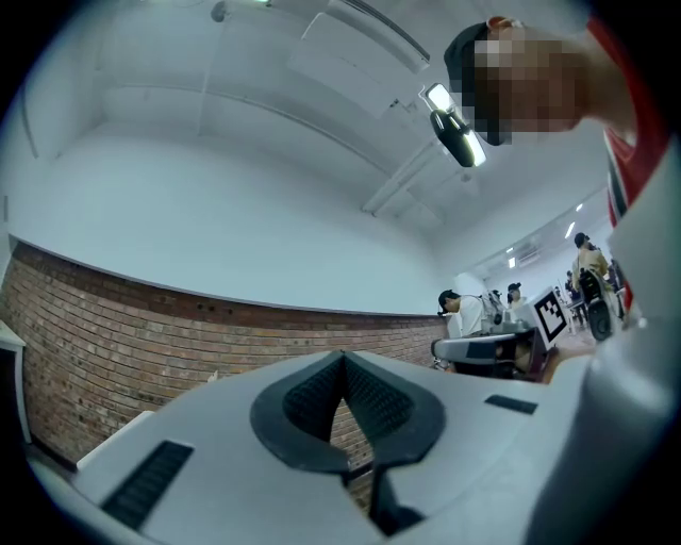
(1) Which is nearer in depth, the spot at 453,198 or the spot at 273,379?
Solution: The spot at 273,379 is closer to the camera.
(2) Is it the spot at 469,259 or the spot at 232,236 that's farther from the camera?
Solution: the spot at 469,259
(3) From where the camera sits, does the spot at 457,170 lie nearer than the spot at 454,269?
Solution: yes
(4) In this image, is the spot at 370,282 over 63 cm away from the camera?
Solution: yes
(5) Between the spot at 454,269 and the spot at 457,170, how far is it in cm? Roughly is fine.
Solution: approx 168 cm
